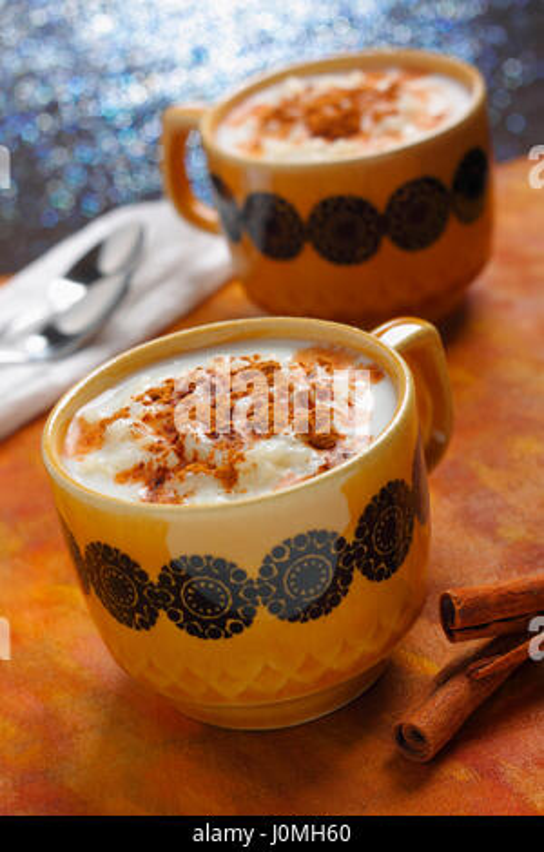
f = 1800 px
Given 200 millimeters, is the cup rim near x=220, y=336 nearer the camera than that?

No

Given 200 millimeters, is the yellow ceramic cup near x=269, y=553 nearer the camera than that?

No

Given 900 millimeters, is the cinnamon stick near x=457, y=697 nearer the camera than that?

Yes

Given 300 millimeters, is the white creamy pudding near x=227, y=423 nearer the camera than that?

No

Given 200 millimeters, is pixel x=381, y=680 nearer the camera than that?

No

